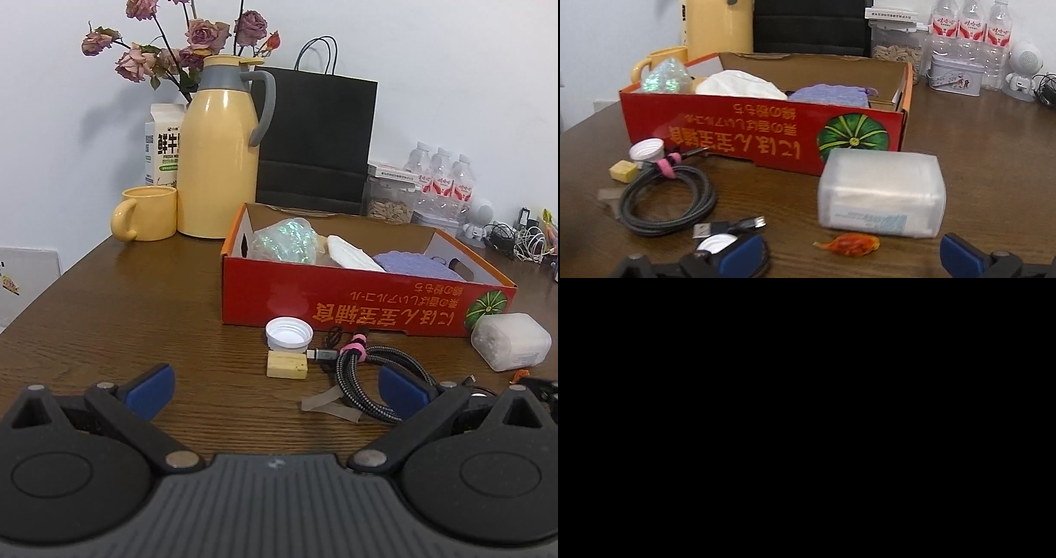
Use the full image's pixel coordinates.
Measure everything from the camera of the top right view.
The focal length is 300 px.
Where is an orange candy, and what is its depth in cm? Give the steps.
Pixel: (850, 244)
Opposite edges: (813, 244), (880, 244)
Size in pixels = 880 - 813 = 67 px
Actual size ≈ 4.4 cm
Depth = focal length * actual size / size in pixels = 300 * 4.4 / 67 = 19.7 cm
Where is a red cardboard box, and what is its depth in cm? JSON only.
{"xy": [756, 137], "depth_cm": 25.8}
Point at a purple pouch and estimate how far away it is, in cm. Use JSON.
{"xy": [830, 95], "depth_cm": 32.8}
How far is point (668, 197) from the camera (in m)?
0.224
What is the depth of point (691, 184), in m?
0.231
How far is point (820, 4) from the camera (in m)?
0.546
